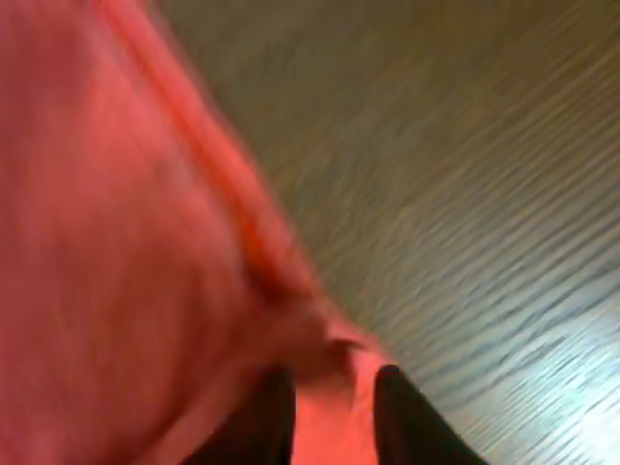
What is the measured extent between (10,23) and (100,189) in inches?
2.39

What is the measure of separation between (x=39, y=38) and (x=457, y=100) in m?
0.138

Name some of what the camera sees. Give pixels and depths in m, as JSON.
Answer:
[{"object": "red cloth", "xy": [79, 233], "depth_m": 0.138}]

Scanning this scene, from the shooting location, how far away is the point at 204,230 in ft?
0.447

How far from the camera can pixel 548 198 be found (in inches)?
5.22

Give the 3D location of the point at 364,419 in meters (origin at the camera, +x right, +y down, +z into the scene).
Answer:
(0.018, 0.060, 0.134)

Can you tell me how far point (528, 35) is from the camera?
0.440 feet

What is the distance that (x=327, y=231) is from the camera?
13.5 cm

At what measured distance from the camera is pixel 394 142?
0.135 metres

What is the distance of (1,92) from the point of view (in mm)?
140

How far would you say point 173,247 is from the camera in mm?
137

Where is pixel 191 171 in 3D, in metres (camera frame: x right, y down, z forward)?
(-0.038, -0.020, 0.137)

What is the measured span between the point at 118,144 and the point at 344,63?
0.255 feet

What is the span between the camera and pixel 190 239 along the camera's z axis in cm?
13.7

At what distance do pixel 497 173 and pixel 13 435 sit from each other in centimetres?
17.6
